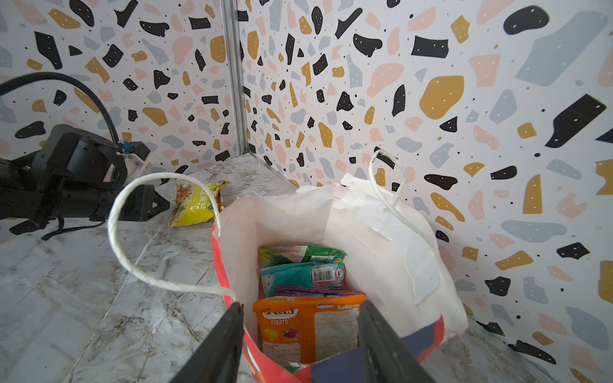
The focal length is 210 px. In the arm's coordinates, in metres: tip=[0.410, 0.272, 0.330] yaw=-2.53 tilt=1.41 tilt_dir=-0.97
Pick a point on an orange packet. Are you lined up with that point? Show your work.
Orange packet: at (307, 327)
Spot straight below the gripper: (295, 361)
Error right in the picture ≈ 0.021 m
Error up in the picture ≈ 0.071 m
Picture right, in the arm's axes = (cos(yaw), sin(yaw)) = (cos(-2.53), sin(-2.53)) = (-0.819, -0.574)
Picture up, in the arm's axes = (-sin(yaw), cos(yaw)) = (0.574, -0.819)
Move = error right · picture right + error up · picture up = 0.021 · (-0.819, -0.574) + 0.071 · (0.574, -0.819) = (0.024, -0.070) m
Target = tip + move = (0.410, 0.272) + (0.024, -0.070) = (0.434, 0.202) m
Distance to move = √(0.024² + (-0.070)²) = 0.074 m
Lined up (within 0.02 m)? 0.074 ≥ 0.02, so no
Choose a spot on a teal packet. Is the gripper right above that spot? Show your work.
Teal packet: at (311, 274)
Spot straight below the gripper: (295, 361)
Error right in the picture ≈ 0.029 m
Error up in the picture ≈ 0.148 m
Picture right, in the arm's axes = (cos(yaw), sin(yaw)) = (cos(-2.53), sin(-2.53)) = (-0.819, -0.574)
Picture up, in the arm's axes = (-sin(yaw), cos(yaw)) = (0.574, -0.819)
Move = error right · picture right + error up · picture up = 0.029 · (-0.819, -0.574) + 0.148 · (0.574, -0.819) = (0.061, -0.138) m
Target = tip + move = (0.410, 0.272) + (0.061, -0.138) = (0.471, 0.134) m
Distance to move = √(0.061² + (-0.138)²) = 0.151 m
Lined up (within 0.02 m)? 0.151 ≥ 0.02, so no
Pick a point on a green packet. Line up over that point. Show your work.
Green packet: at (275, 256)
Spot straight below the gripper: (295, 361)
Error right in the picture ≈ -0.027 m
Error up in the picture ≈ 0.163 m
Picture right, in the arm's axes = (cos(yaw), sin(yaw)) = (cos(-2.53), sin(-2.53)) = (-0.819, -0.574)
Picture up, in the arm's axes = (-sin(yaw), cos(yaw)) = (0.574, -0.819)
Move = error right · picture right + error up · picture up = -0.027 · (-0.819, -0.574) + 0.163 · (0.574, -0.819) = (0.116, -0.118) m
Target = tip + move = (0.410, 0.272) + (0.116, -0.118) = (0.526, 0.154) m
Distance to move = √(0.116² + (-0.118)²) = 0.165 m
Already lined up (within 0.02 m)? 0.165 ≥ 0.02, so no
